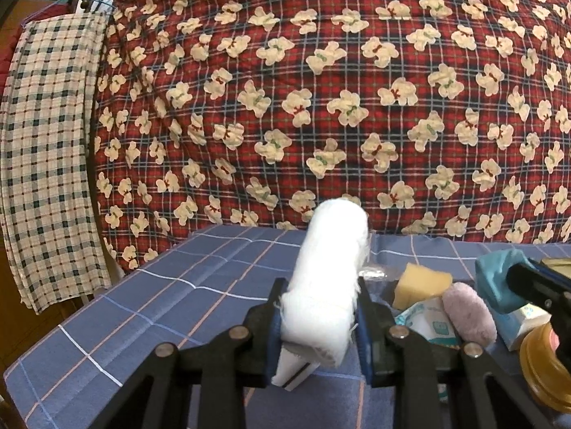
[request] Taking error as where the robot ended minus where it should be, in image x increasing rightward: if it should be at the yellow sponge block @ (x=418, y=284) but ended at the white gauze roll, is the error positive or negative?
[reply] negative
[request] On the horizontal interval spanning the centers of the yellow sponge block @ (x=418, y=284) and the white gauze roll, which end, right or left, is the yellow sponge block @ (x=418, y=284) at?
[reply] right
[request] To get the white gauze roll sharp after focusing on the yellow sponge block @ (x=418, y=284), would the focus have to move farther out?
[reply] no
[request] If the white gauze roll were moved to exactly where the yellow sponge block @ (x=418, y=284) is, would it look smaller in the photo?
[reply] yes
